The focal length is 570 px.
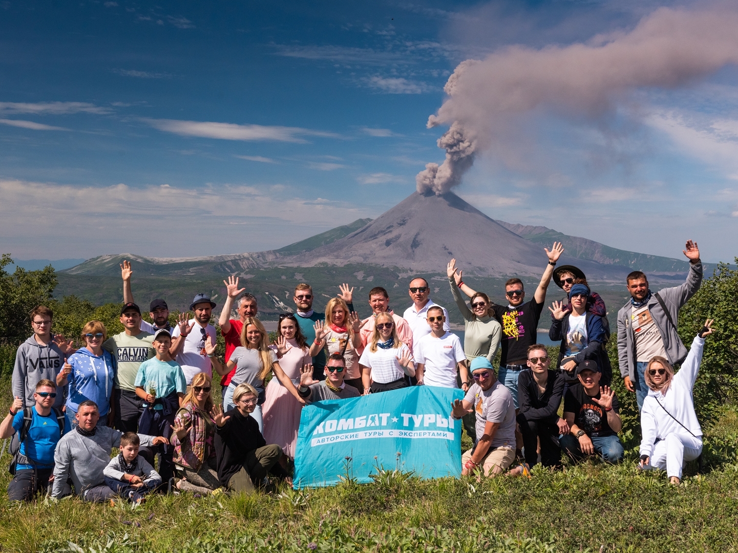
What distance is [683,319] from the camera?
1951 centimetres

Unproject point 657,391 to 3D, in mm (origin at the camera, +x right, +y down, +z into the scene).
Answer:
(3946, 1573, 7779)

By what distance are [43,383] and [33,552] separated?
2.38 meters

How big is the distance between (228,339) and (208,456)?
2.25 metres

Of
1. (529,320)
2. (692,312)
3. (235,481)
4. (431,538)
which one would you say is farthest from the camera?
(692,312)

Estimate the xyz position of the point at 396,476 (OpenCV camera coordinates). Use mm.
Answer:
(369, 2713, 7749)

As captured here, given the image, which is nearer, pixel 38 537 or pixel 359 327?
pixel 38 537

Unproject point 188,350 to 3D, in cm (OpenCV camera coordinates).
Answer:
(-282, 116, 896)

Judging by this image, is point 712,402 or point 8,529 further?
point 712,402

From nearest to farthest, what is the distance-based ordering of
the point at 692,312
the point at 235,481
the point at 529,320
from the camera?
the point at 235,481 < the point at 529,320 < the point at 692,312

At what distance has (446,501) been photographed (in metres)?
6.83

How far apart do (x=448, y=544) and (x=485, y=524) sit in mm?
725

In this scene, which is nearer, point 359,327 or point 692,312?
point 359,327

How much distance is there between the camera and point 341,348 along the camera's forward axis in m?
8.97

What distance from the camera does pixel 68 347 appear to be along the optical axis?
349 inches

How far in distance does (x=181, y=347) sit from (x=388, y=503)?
388 cm

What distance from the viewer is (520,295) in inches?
363

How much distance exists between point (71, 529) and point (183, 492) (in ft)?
4.67

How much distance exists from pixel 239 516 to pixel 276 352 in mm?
2738

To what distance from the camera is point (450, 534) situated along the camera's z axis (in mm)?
5842

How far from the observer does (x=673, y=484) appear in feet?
23.2

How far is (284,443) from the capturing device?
852 centimetres

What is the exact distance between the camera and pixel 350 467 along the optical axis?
810 centimetres
